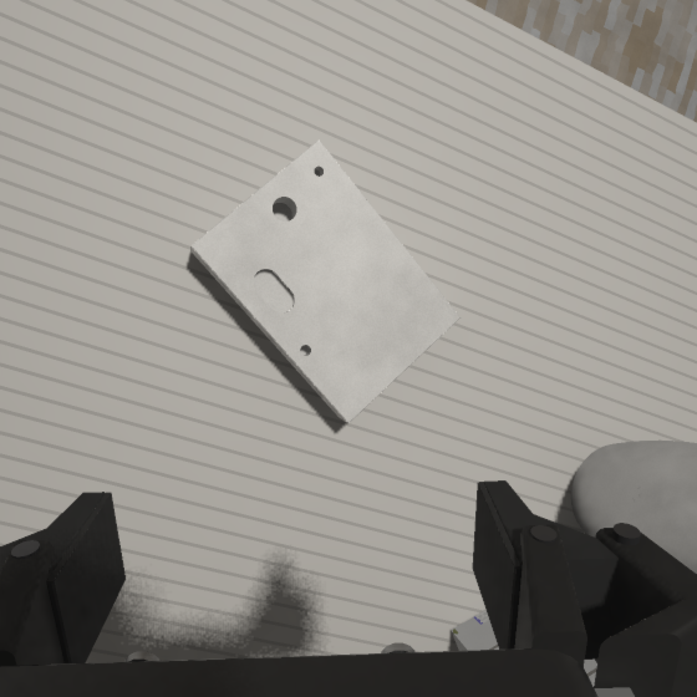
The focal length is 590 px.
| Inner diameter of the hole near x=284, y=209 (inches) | 0.5 inches |
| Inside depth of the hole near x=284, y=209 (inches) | 0.6 inches |
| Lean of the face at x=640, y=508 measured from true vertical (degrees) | 3 degrees |
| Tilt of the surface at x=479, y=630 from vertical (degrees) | 0 degrees |
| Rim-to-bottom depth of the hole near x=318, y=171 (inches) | 0.3 inches |
